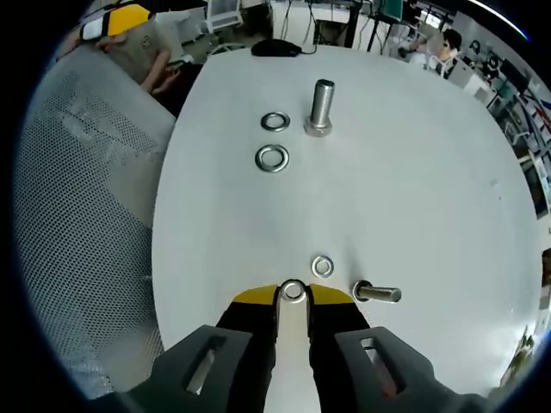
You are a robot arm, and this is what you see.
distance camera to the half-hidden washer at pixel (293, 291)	5 inches.
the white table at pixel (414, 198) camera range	7 inches.
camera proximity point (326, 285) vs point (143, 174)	Point (326, 285).
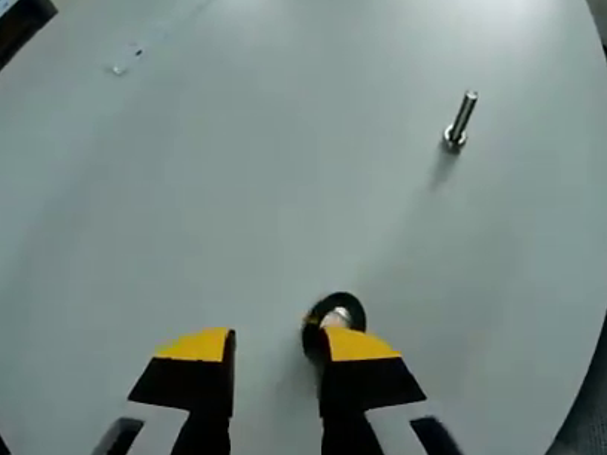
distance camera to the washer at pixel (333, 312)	8 inches.
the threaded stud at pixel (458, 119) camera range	8 inches.
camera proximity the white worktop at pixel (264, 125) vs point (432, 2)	The white worktop at pixel (264, 125).
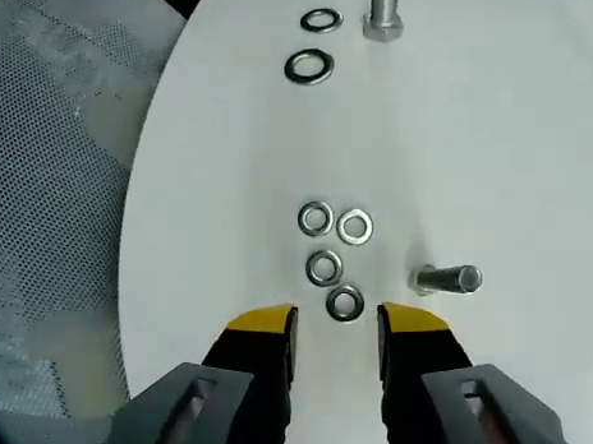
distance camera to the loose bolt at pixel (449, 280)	3 inches.
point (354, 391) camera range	5 inches.
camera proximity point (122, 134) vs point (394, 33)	Point (394, 33).
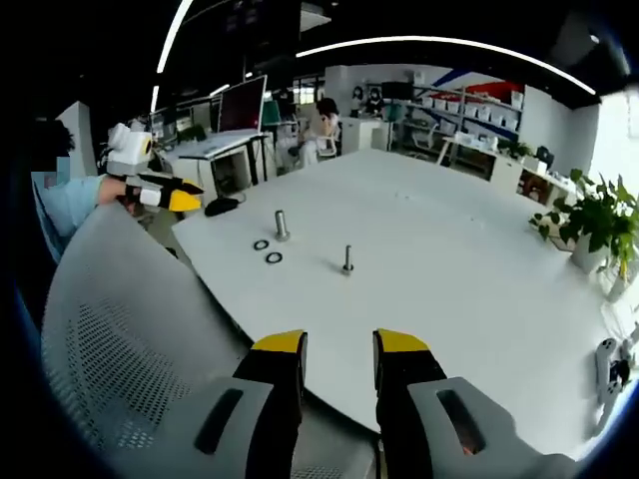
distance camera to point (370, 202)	24 inches.
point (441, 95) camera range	153 inches.
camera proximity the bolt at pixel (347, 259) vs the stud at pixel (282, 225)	The bolt.
